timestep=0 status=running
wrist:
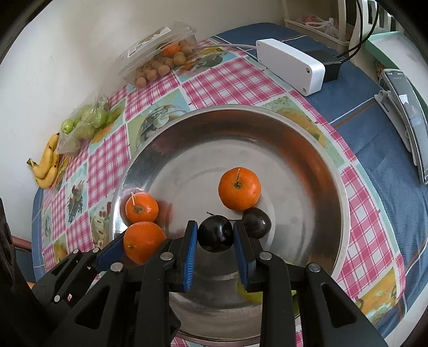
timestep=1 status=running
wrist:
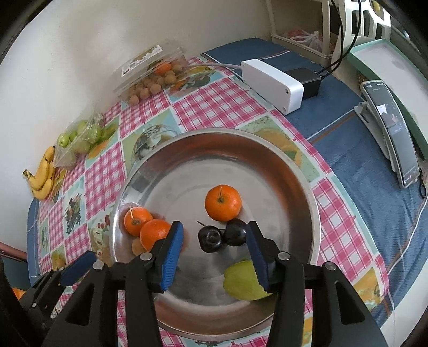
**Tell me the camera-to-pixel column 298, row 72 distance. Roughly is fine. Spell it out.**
Seven inches.

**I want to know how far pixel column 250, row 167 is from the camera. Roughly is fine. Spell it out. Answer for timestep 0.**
Six inches.

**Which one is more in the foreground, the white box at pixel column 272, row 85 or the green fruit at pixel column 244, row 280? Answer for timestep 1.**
The green fruit.

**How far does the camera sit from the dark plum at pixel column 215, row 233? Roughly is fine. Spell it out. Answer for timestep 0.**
Four inches.

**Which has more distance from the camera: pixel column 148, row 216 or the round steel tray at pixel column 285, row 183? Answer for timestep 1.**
Pixel column 148, row 216.

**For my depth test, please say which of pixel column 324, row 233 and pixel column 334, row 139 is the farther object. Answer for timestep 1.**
Pixel column 334, row 139.

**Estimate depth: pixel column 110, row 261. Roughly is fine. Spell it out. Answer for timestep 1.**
Eight inches.

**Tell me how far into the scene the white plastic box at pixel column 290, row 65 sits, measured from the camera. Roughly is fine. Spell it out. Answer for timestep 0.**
Six inches.

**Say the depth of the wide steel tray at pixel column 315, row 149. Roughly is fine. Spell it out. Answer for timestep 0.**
Four inches.

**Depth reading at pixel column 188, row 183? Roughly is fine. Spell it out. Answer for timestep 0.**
Seven inches.

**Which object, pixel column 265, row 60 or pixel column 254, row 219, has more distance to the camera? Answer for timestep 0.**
Pixel column 265, row 60.

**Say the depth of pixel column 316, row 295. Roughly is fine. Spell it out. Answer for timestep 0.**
Two inches.

